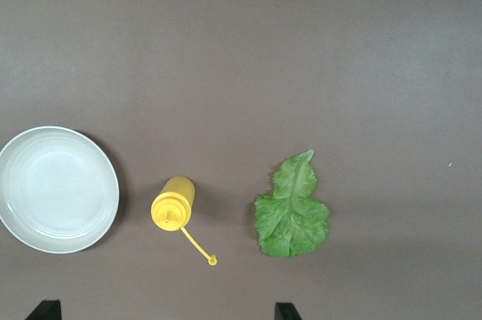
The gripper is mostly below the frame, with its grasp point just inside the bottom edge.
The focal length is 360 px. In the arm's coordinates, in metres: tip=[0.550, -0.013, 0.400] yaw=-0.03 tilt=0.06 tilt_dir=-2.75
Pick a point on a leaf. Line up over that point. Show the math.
Leaf: pixel (292, 225)
Going straight down, the gripper lands at: (199, 181)
Error right in the image ≈ 0.139 m
Error up in the image ≈ -0.064 m
Image right, in the arm's axes = (cos(yaw), sin(yaw)) = (cos(-0.03), sin(-0.03)) = (1.000, -0.030)
Image up, in the arm's axes = (-sin(yaw), cos(yaw)) = (0.030, 1.000)
Move = error right * image right + error up * image up = 0.139 * (1.000, -0.030) + (-0.064) * (0.030, 1.000) = (0.137, -0.068) m
Goal = tip + move = (0.550, -0.013) + (0.137, -0.068) = (0.687, -0.081) m
Distance to move = sqrt(0.137^2 + (-0.068)^2) = 0.153 m
Lined up before moving (within 0.02 m)? 0.153 >= 0.02, so no
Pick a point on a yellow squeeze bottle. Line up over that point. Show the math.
Yellow squeeze bottle: pixel (173, 205)
Going straight down, the gripper lands at: (199, 181)
Error right in the image ≈ -0.026 m
Error up in the image ≈ -0.006 m
Image right, in the arm's axes = (cos(yaw), sin(yaw)) = (cos(-0.03), sin(-0.03)) = (1.000, -0.030)
Image up, in the arm's axes = (-sin(yaw), cos(yaw)) = (0.030, 1.000)
Move = error right * image right + error up * image up = -0.026 * (1.000, -0.030) + (-0.006) * (0.030, 1.000) = (-0.026, -0.005) m
Goal = tip + move = (0.550, -0.013) + (-0.026, -0.005) = (0.524, -0.018) m
Distance to move = sqrt((-0.026)^2 + (-0.005)^2) = 0.026 m
Lined up before moving (within 0.02 m)? 0.026 >= 0.02, so no
